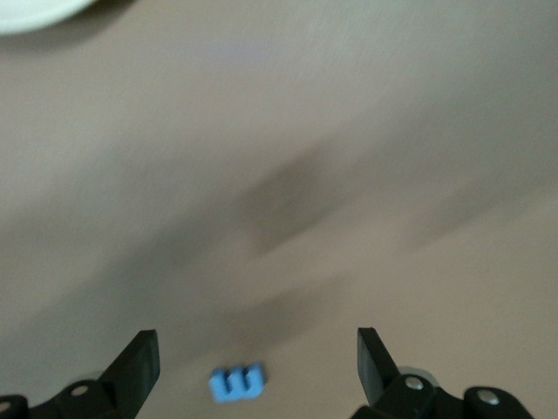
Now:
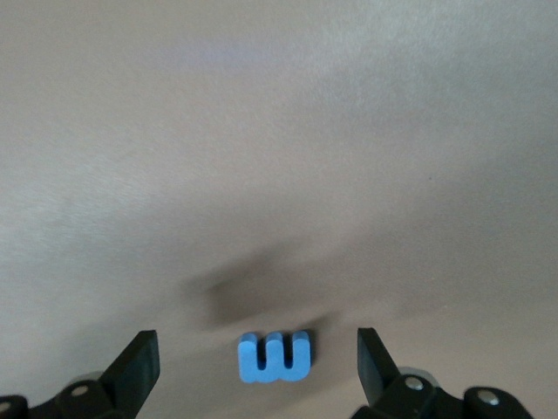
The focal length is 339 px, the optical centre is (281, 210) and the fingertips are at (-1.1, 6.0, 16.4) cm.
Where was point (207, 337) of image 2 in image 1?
[186, 370]
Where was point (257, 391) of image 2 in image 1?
[226, 408]
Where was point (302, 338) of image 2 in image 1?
[255, 370]
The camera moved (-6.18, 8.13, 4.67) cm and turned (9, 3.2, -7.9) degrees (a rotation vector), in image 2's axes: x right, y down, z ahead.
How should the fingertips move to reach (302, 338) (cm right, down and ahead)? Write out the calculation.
In image 1: (255, 370)
Lens distortion: small
With the camera's turn undone = (255, 370) rotated by (-9, -3.2, 7.9) degrees = (205, 435)
Disparity in x = 205 - 302 = -97 px
Pixels from centre = 205 - 281 = -76 px
Depth = (focal length × move right - pixels from centre × move ahead) / disparity = (339 × (-6.18) - (-76) × 4.67) / (-97) = (-2095.02 - (-354.92)) / (-97) = -1740.1 / (-97) = 17.9 cm
Right of the camera = (x - centre x) × depth / focal length = (302 - 281) × 17.9 / 339 = 1.1 cm
Down from the camera = (y - centre y) × depth / focal length = (338 - 210) × 17.9 / 339 = 6.8 cm
From the fingertips = (right, down, depth) - fingertips = (1.1, 6.8, 17.9) - (-1.1, 6.0, 16.4) = (2.2, 0.8, 1.5) cm
Would the fingertips close on that exact spot? maybe
